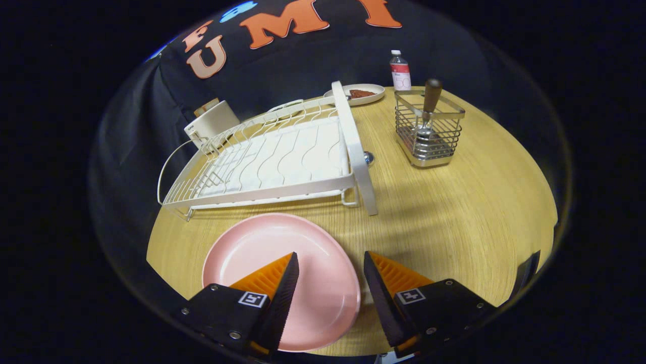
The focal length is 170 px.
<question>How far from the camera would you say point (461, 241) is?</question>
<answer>11.9 centimetres</answer>
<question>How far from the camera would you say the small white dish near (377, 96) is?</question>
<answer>34.2 centimetres</answer>
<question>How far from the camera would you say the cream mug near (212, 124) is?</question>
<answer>39.5 centimetres</answer>
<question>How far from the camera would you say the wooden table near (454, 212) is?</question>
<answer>14.1 centimetres</answer>
